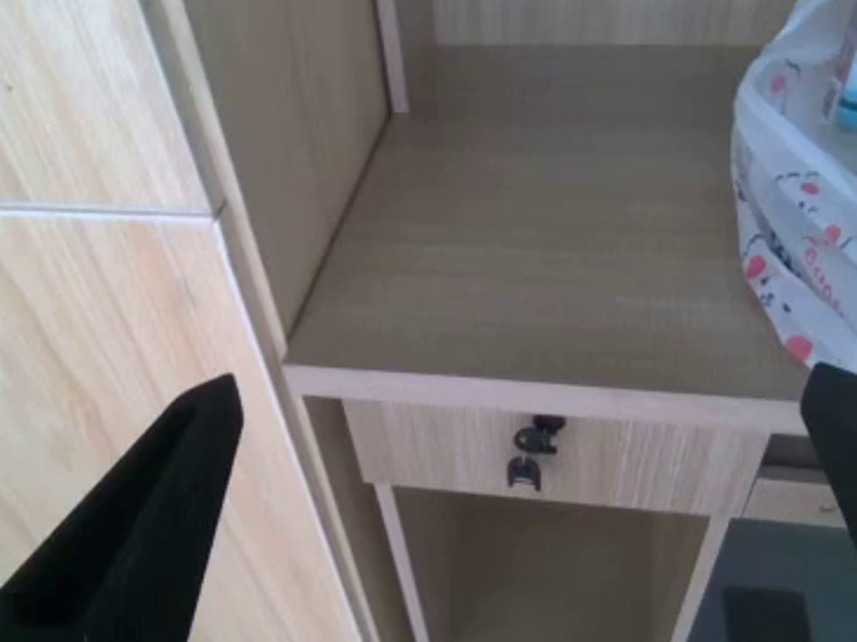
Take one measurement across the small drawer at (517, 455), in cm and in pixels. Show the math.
Actual span ≈ 25.6 cm
Endpoints: (353, 443), (753, 474)
Apparent span = √((753 - 353)² + (474 - 443)²) = 401 px
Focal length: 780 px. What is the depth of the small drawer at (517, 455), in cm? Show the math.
Depth = focal length × actual span / apparent span = 780 × 25.6 / 401 = 49.8 cm
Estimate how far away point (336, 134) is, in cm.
51.5
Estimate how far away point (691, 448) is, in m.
0.470
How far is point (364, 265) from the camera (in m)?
0.513
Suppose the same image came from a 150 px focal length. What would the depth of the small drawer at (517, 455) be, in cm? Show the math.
Depth = focal length × actual span / apparent span = 150 × 25.6 / 401 = 9.6 cm
